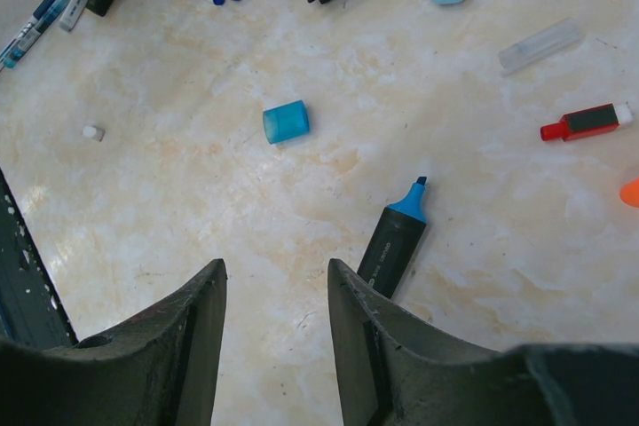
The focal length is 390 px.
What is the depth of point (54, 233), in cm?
37.7
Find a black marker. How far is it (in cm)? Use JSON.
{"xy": [398, 232], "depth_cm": 23.4}
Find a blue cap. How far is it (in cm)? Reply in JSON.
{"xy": [286, 119], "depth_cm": 28.0}
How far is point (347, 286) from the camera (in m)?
0.113
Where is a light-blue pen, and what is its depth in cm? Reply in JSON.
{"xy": [19, 52], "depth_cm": 44.7}
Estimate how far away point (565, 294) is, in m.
0.209
